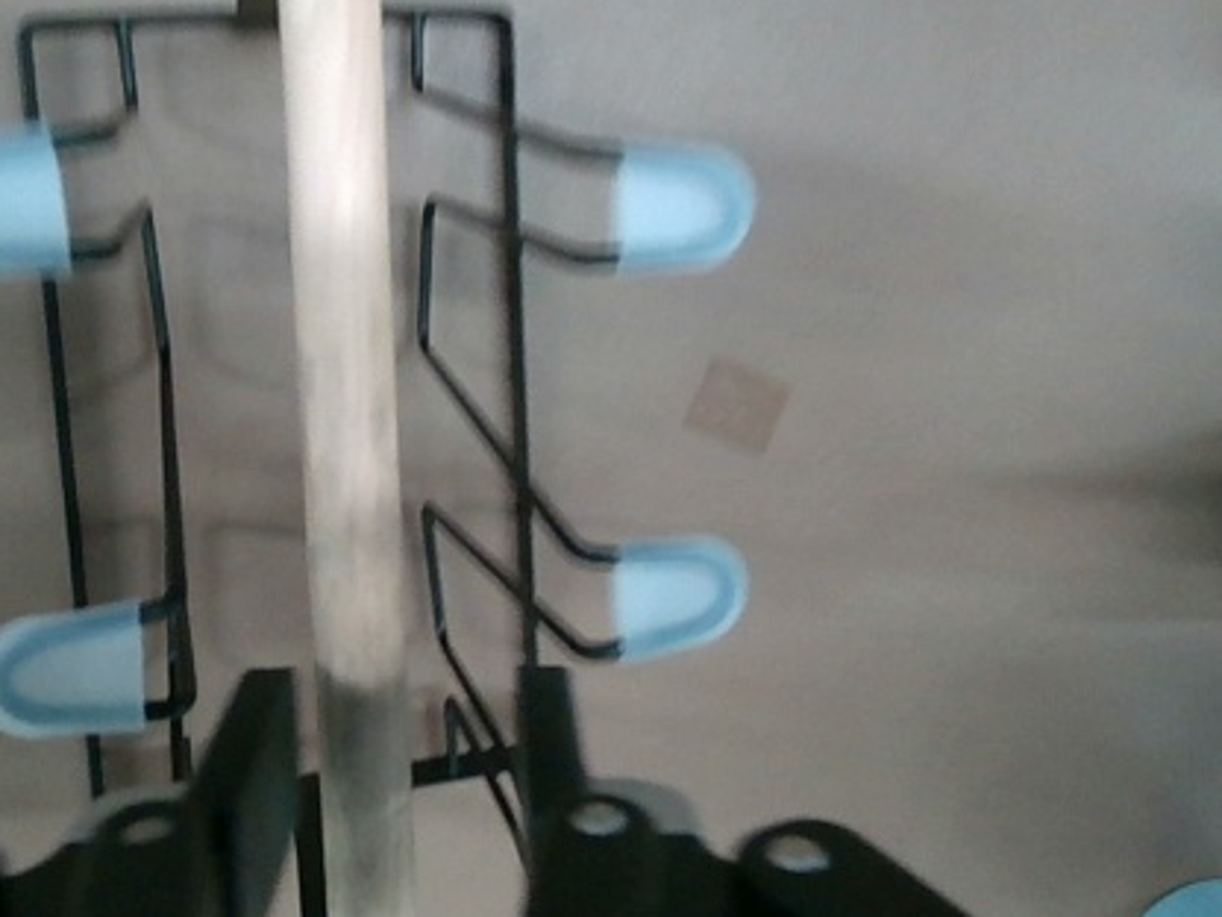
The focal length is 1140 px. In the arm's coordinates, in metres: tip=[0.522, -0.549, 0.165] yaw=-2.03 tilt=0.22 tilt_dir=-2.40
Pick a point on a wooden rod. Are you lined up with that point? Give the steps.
Wooden rod: at (339, 318)
Going straight down, the gripper lands at: (407, 731)
Gap right in the picture ≈ -0.007 m
Gap up in the picture ≈ 0.062 m
Picture right, in the arm's axes = (cos(yaw), sin(yaw)) = (cos(-2.03), sin(-2.03)) = (-0.443, -0.896)
Picture up, in the arm's axes = (-sin(yaw), cos(yaw)) = (0.896, -0.443)
Move = gap right × picture right + gap up × picture up = -0.007 × (-0.443, -0.896) + 0.062 × (0.896, -0.443) = (0.059, -0.021) m
Goal = tip + move = (0.522, -0.549) + (0.059, -0.021) = (0.581, -0.570) m
Distance to move = √(0.059² + (-0.021)²) = 0.063 m
Lined up (within 0.02 m)? 0.063 ≥ 0.02, so no
